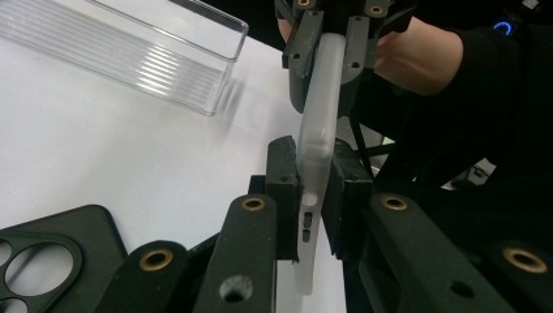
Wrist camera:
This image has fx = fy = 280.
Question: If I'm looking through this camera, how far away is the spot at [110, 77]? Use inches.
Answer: around 11.2 inches

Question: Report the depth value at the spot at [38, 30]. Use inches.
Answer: around 11.2 inches

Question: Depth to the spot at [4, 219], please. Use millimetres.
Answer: around 174 millimetres

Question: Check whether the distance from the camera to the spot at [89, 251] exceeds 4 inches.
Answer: yes

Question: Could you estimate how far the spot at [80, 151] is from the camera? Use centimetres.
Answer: around 22.2 centimetres

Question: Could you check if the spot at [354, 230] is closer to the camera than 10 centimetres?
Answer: yes

